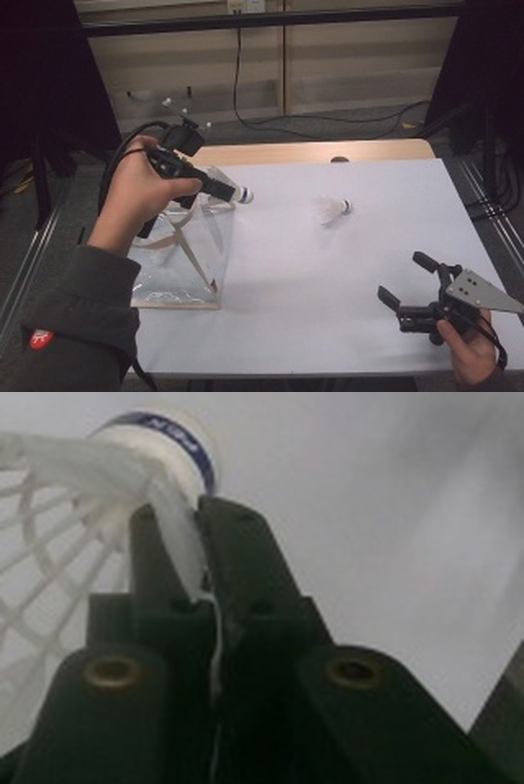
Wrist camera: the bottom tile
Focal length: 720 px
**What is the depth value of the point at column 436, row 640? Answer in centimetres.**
roughly 42.8 centimetres

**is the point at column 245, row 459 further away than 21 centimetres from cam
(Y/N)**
Y

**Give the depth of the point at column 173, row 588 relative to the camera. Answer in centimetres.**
roughly 9.1 centimetres

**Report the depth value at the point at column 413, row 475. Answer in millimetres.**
roughly 449 millimetres

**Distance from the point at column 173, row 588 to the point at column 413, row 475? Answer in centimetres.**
roughly 37.8 centimetres

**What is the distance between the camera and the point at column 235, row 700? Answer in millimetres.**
roughly 82 millimetres

